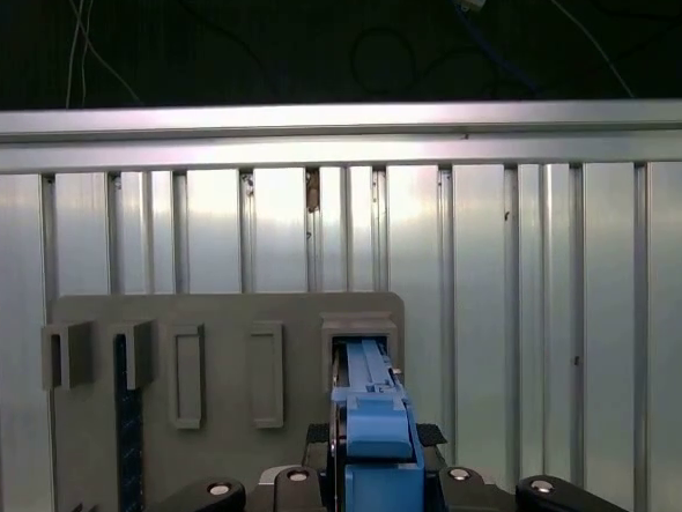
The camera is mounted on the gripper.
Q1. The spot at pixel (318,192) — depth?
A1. roughly 28.0 centimeters

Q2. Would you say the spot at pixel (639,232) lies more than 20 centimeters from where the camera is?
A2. yes

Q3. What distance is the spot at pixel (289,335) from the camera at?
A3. roughly 26.7 centimeters

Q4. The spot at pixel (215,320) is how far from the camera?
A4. roughly 26.8 centimeters

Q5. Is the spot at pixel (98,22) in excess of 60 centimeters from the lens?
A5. yes

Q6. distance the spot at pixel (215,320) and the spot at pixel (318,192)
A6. roughly 9.8 centimeters

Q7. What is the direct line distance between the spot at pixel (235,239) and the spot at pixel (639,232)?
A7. roughly 24.7 centimeters

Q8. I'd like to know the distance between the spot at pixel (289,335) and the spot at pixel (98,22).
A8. roughly 116.0 centimeters

